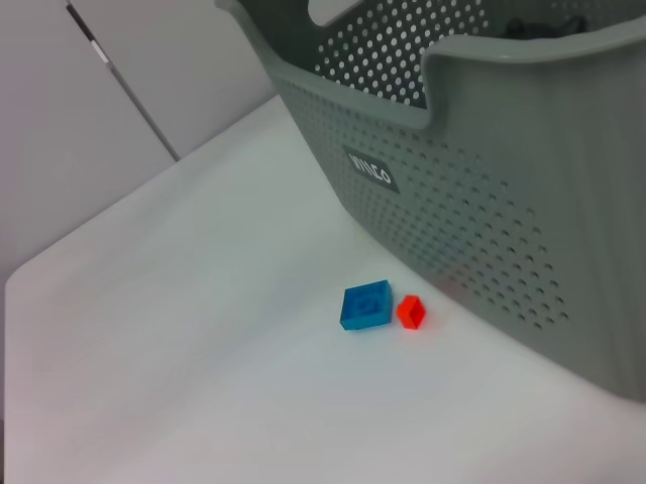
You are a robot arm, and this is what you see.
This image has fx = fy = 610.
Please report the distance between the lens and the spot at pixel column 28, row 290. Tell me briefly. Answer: It's roughly 66.7 cm from the lens.
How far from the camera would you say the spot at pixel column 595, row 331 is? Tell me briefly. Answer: It's about 25.6 cm away.
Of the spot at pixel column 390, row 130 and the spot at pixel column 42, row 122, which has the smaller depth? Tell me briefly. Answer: The spot at pixel column 390, row 130, I think.
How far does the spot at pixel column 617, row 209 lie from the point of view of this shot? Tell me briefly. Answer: The depth is 19.9 cm.
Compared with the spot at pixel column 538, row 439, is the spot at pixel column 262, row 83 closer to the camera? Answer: no
